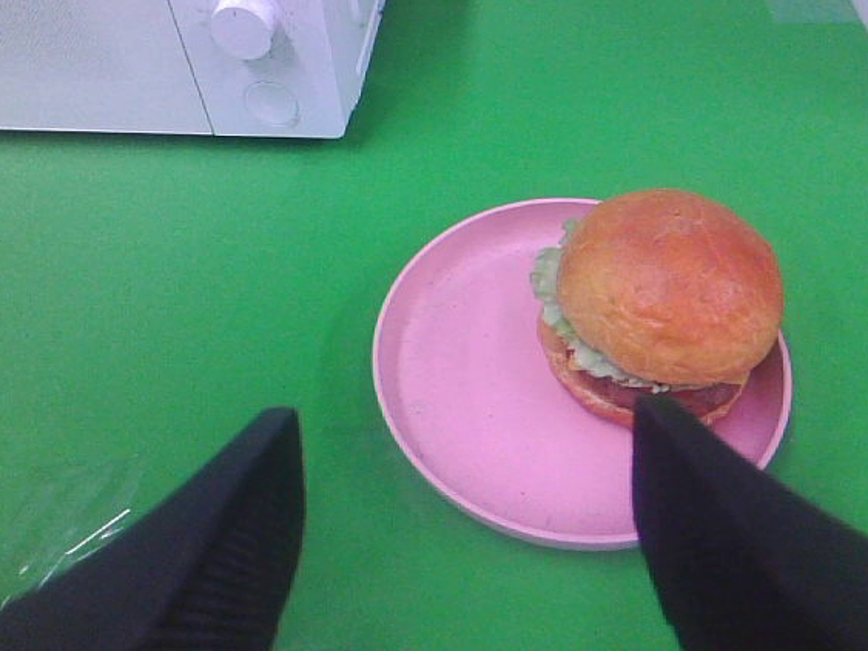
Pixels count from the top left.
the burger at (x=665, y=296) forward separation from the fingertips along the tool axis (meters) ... 0.193
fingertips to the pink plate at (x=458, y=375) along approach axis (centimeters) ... 26.2
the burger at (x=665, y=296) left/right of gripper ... right
